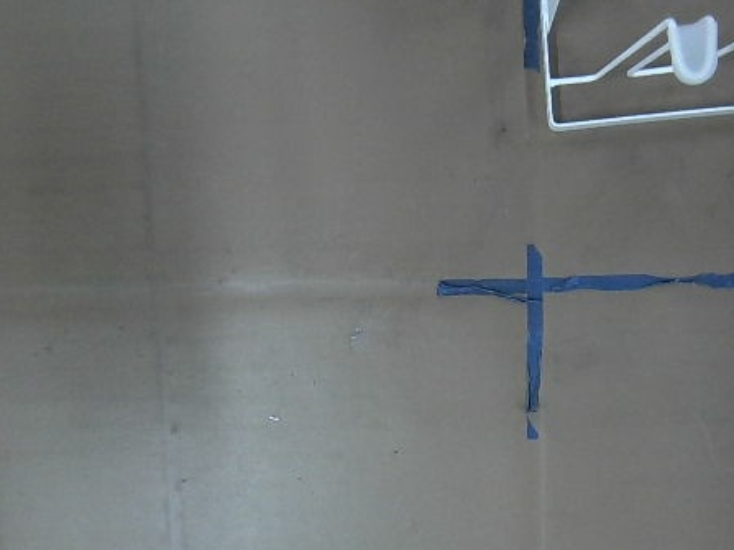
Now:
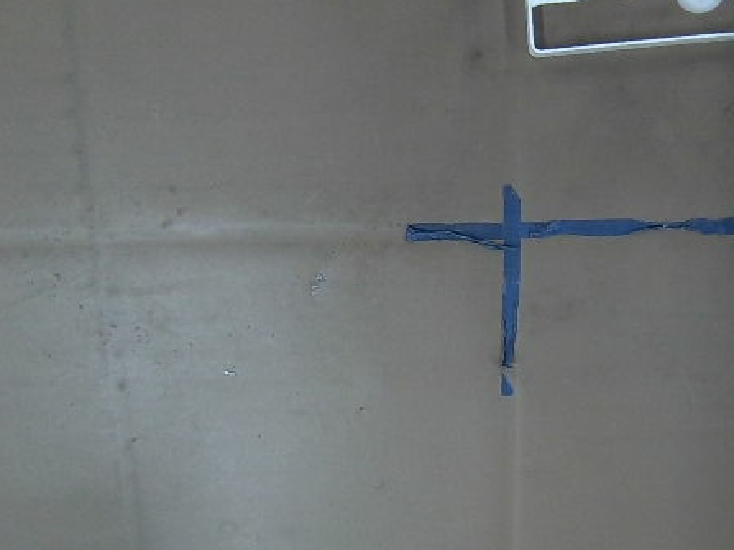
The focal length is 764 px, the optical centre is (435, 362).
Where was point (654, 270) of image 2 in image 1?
[668, 321]
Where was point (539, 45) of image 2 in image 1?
[558, 119]
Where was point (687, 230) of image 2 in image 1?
[697, 284]
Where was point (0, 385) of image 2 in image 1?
[64, 428]
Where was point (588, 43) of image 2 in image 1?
[602, 118]
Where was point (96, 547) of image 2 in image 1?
out of view
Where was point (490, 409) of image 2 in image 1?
[516, 452]
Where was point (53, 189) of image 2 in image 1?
[122, 251]
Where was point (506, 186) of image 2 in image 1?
[529, 245]
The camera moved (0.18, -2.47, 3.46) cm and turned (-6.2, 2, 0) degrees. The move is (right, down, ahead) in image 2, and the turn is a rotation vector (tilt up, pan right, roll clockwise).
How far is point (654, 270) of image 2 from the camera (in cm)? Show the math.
Match in image 1: (668, 321)
Lens distortion: small
Corrected for the turn = (668, 321) rotated by (6.2, -2, 0) degrees = (642, 238)
Shift in y = 238 - 270 = -32 px
Pixels from centre = 238 - 362 = -124 px
Depth = (focal length × move down - pixels from centre × move ahead) / shift = (764 × (-2.47) - (-124) × 3.46) / (-32) = (-1887.08 - (-429.04)) / (-32) = -1458.04 / (-32) = 45.6 cm
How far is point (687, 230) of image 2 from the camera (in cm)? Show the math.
Match in image 1: (697, 284)
Lens distortion: small
Corrected for the turn = (697, 284) rotated by (6.2, -2, 0) degrees = (672, 201)
Shift in y = 201 - 230 = -29 px
Pixels from centre = 201 - 362 = -161 px
Depth = (focal length × move down - pixels from centre × move ahead) / shift = (764 × (-2.47) - (-161) × 3.46) / (-29) = (-1887.08 - (-557.06)) / (-29) = -1330.02 / (-29) = 45.9 cm
